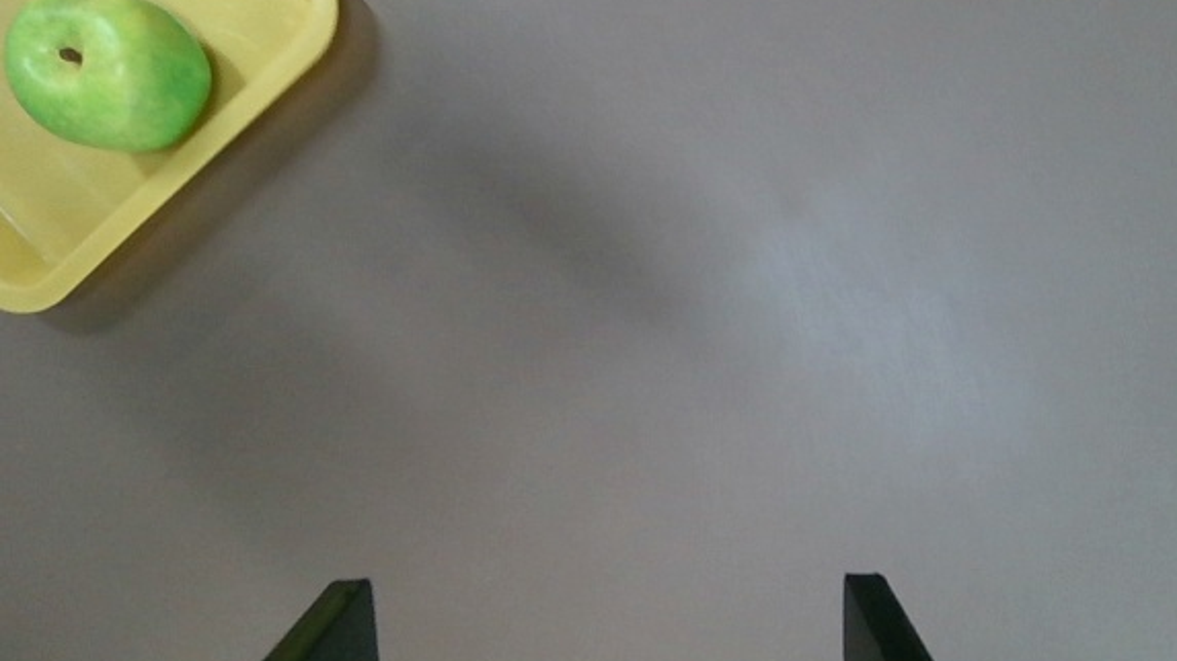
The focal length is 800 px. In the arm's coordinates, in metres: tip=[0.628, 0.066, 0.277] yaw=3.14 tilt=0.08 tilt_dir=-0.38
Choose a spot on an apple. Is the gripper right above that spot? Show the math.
Apple: pixel (107, 68)
Where the gripper would land: (673, 365)
Error right in the image ≈ -0.256 m
Error up in the image ≈ 0.153 m
Image right, in the arm's axes = (cos(yaw), sin(yaw)) = (cos(3.14), sin(3.14)) = (-1.000, 0.002)
Image up, in the arm's axes = (-sin(yaw), cos(yaw)) = (-0.002, -1.000)
Move = error right * image right + error up * image up = -0.256 * (-1.000, 0.002) + 0.153 * (-0.002, -1.000) = (0.256, -0.154) m
New position = tip + move = (0.628, 0.066) + (0.256, -0.154) = (0.884, -0.088) m
Distance to move = sqrt(0.256^2 + (-0.154)^2) = 0.299 m
Lined up (within 0.02 m)? 0.299 >= 0.02, so no
